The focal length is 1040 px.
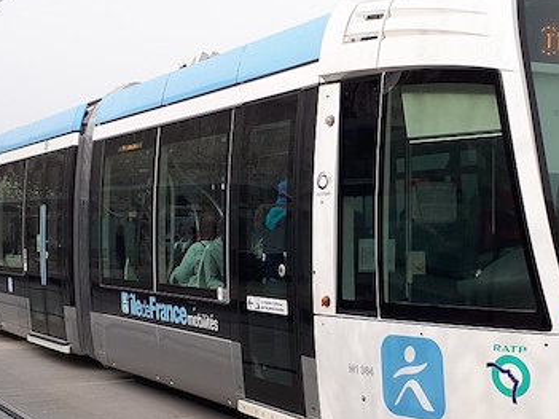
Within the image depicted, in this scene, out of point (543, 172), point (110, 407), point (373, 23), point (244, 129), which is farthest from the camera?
point (110, 407)

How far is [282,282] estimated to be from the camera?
7541 millimetres

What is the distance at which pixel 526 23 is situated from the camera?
243 inches

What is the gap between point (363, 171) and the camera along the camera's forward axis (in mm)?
6786

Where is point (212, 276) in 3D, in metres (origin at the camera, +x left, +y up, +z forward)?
(0.56, -0.56, 8.69)

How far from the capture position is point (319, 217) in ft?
23.2

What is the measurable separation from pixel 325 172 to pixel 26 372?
7224mm

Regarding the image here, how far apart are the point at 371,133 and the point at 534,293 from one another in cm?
162

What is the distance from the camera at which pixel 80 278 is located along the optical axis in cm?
1223

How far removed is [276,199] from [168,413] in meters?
3.11

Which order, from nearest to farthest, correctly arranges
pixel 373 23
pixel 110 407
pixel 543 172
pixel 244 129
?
pixel 543 172 < pixel 373 23 < pixel 244 129 < pixel 110 407

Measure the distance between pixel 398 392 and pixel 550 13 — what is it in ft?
8.20

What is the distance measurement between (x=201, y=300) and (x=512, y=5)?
3910 mm

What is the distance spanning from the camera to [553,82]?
6.06 metres

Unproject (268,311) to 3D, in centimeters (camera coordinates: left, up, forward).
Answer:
(8, -76, 774)

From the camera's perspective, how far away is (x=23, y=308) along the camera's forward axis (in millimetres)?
14766

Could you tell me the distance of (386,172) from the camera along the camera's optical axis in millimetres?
6636

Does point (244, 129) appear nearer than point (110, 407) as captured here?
Yes

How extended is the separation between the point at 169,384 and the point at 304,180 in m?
3.47

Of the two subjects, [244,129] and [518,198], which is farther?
[244,129]

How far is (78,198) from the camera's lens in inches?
488

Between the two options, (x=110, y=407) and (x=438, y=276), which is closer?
(x=438, y=276)

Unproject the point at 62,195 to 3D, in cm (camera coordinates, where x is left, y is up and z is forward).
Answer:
(265, 17, 1288)
